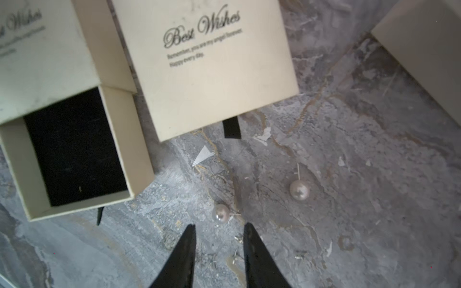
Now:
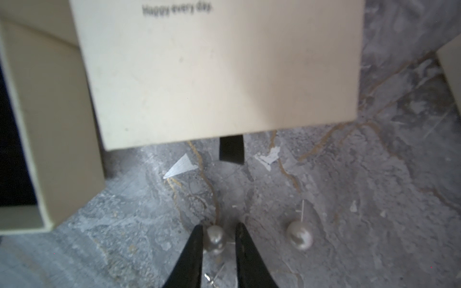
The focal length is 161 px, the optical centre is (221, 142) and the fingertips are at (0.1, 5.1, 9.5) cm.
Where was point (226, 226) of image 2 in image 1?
[243, 194]
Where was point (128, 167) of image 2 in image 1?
[167, 162]
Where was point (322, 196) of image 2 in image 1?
[312, 157]
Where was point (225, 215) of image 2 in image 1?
[241, 186]
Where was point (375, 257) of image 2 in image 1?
[373, 201]
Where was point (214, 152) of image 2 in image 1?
[224, 140]
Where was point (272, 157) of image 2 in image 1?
[266, 135]
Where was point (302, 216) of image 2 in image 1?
[299, 176]
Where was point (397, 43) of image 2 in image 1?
[338, 34]
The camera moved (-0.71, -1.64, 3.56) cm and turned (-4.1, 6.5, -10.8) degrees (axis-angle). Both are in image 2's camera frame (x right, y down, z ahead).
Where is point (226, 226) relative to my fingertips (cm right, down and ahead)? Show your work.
Same point in image 1: (243, 194)
Lens distortion: small
Corrected for the turn = (243, 194) rotated by (4.1, -6.5, 10.8) degrees = (216, 183)
Disparity in y = 183 - 226 = -43 px
Pixels from centre = 183 - 142 = 41 px
Depth = (focal length * move down - pixels from centre * move ahead) / disparity = (161 * (-1.64) - 41 * 3.56) / (-43) = (-264.04 - 145.96) / (-43) = -410 / (-43) = 9.5 cm
Right of the camera ≈ 0.3 cm
Down from the camera ≈ 4.7 cm
From the fingertips = (right, down, depth) - fingertips = (0.3, 4.7, 9.5) - (0.1, 5.1, 9.5) = (0.2, -0.4, 0.0) cm
Would the fingertips close on that exact spot? yes
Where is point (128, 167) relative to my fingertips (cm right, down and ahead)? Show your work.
Same point in image 1: (167, 162)
Lens distortion: small
Corrected for the turn = (167, 162) rotated by (4.1, -6.5, 10.8) degrees = (144, 138)
Disparity in y = 138 - 167 = -29 px
Pixels from centre = 138 - 142 = -4 px
Depth = (focal length * move down - pixels from centre * move ahead) / disparity = (161 * (-1.64) - (-4) * 3.56) / (-29) = (-264.04 - (-14.24)) / (-29) = -249.8 / (-29) = 8.6 cm
Right of the camera = (x - centre x) * depth / focal length = (128 - 221) * 8.6 / 161 = -5.0 cm
Down from the camera = (y - centre y) * depth / focal length = (167 - 142) * 8.6 / 161 = 1.3 cm
From the fingertips = (right, down, depth) - fingertips = (-5.0, 1.3, 8.6) - (0.1, 5.1, 9.5) = (-5.1, -3.8, -0.9) cm
Would the fingertips close on that exact spot? no
